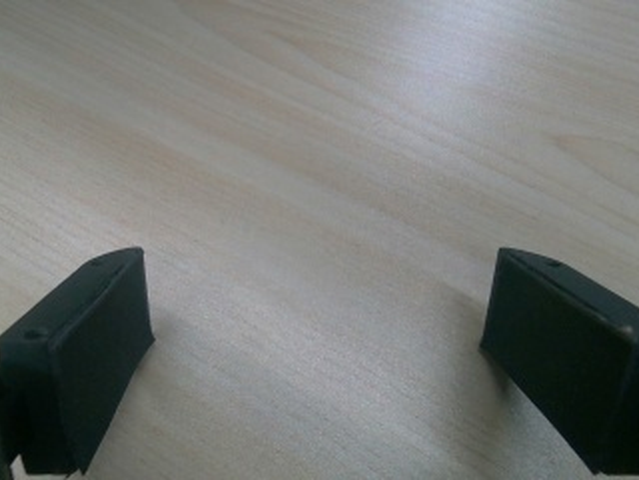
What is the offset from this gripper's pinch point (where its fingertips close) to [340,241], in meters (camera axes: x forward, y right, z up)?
(0.004, 0.007, 0.006)

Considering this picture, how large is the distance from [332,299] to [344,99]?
0.070m

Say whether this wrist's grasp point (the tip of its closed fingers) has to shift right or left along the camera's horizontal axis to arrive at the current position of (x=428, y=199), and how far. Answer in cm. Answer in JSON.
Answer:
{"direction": "right", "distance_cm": 3.2}

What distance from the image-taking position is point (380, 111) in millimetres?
142

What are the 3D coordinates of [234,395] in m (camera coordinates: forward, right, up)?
(0.095, -0.019, -0.035)

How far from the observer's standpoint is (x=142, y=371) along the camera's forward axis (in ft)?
0.315

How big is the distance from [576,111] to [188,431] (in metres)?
0.149

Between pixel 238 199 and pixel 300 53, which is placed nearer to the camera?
pixel 238 199

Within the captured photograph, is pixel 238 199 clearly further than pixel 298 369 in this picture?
Yes

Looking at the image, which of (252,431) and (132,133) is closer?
(252,431)

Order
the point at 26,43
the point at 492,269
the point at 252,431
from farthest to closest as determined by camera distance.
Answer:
the point at 26,43
the point at 492,269
the point at 252,431

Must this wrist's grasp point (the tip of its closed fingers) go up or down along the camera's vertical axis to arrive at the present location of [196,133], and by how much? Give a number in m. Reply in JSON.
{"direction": "up", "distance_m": 0.040}

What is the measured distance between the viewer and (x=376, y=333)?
0.347ft

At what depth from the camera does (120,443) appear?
8.8 centimetres

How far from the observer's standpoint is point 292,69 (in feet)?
0.487

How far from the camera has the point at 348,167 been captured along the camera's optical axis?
130mm

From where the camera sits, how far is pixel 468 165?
0.133 metres

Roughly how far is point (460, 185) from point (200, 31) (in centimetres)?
10.7

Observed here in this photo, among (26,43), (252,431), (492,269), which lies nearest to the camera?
(252,431)

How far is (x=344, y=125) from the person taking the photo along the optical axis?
13.7 cm

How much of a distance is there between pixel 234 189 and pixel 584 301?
0.283 feet

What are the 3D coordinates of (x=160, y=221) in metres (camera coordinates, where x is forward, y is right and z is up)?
(0.115, -0.043, 0.005)

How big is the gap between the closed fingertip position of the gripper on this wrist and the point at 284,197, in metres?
0.023

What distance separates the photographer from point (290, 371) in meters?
0.099

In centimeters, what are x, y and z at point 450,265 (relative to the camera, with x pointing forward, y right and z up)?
(11.6, 3.4, -0.7)

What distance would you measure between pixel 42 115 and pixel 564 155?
6.40 inches

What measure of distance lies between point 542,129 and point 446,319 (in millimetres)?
75
